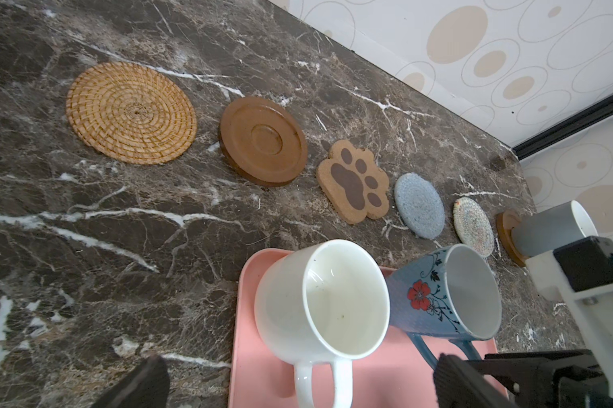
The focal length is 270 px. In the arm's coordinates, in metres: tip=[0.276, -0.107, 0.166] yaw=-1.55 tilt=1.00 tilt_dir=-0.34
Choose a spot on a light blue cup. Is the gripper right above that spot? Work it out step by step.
Light blue cup: pixel (443, 290)
Where the gripper would land: (204, 367)
Gap right in the image ~ 0.167 m
Gap up in the image ~ 0.053 m
Image right, in the arm's axes = (cos(yaw), sin(yaw)) = (cos(-1.55), sin(-1.55)) = (0.021, -1.000)
Image up, in the arm's axes = (-sin(yaw), cos(yaw)) = (1.000, 0.021)
Move = gap right * image right + gap up * image up = 0.167 * (0.021, -1.000) + 0.053 * (1.000, 0.021) = (0.057, -0.166) m
Target = tip + move = (0.276, -0.107) + (0.057, -0.166) = (0.333, -0.273) m
Distance to move = sqrt(0.057**2 + (-0.166)**2) = 0.176 m
Lined up (within 0.02 m)? 0.176 >= 0.02, so no
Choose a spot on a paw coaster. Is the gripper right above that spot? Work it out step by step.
Paw coaster: pixel (351, 181)
Where the gripper would land: (204, 367)
Gap right in the image ~ 0.162 m
Gap up in the image ~ 0.208 m
Image right, in the arm's axes = (cos(yaw), sin(yaw)) = (cos(-1.55), sin(-1.55)) = (0.021, -1.000)
Image up, in the arm's axes = (-sin(yaw), cos(yaw)) = (1.000, 0.021)
Move = gap right * image right + gap up * image up = 0.162 * (0.021, -1.000) + 0.208 * (1.000, 0.021) = (0.211, -0.158) m
Target = tip + move = (0.276, -0.107) + (0.211, -0.158) = (0.487, -0.265) m
Distance to move = sqrt(0.211**2 + (-0.158)**2) = 0.264 m
Lined up (within 0.02 m)? 0.264 >= 0.02, so no
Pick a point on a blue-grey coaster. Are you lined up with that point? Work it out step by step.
Blue-grey coaster: pixel (419, 203)
Where the gripper would land: (204, 367)
Gap right in the image ~ 0.296 m
Gap up in the image ~ 0.210 m
Image right, in the arm's axes = (cos(yaw), sin(yaw)) = (cos(-1.55), sin(-1.55)) = (0.021, -1.000)
Image up, in the arm's axes = (-sin(yaw), cos(yaw)) = (1.000, 0.021)
Move = gap right * image right + gap up * image up = 0.296 * (0.021, -1.000) + 0.210 * (1.000, 0.021) = (0.216, -0.292) m
Target = tip + move = (0.276, -0.107) + (0.216, -0.292) = (0.492, -0.399) m
Distance to move = sqrt(0.216**2 + (-0.292)**2) = 0.363 m
Lined up (within 0.02 m)? 0.363 >= 0.02, so no
